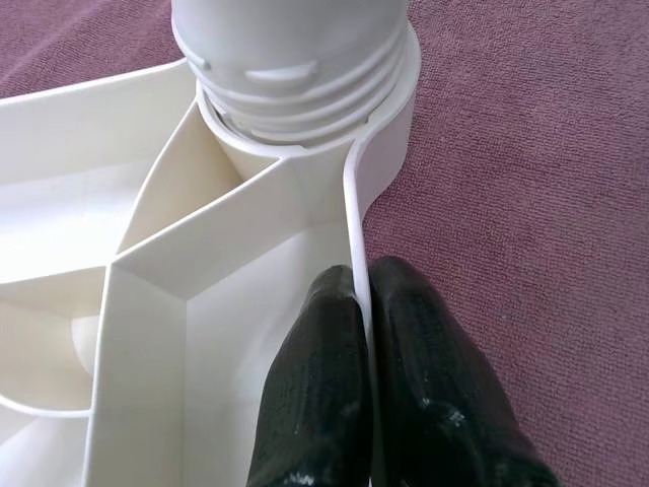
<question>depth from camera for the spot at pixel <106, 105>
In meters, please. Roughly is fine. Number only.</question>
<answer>0.16</answer>
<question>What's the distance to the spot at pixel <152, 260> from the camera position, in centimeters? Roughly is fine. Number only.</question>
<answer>13</answer>
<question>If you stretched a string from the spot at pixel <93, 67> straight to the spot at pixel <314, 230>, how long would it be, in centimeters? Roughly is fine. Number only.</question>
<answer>15</answer>
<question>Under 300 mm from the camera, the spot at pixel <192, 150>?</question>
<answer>yes</answer>
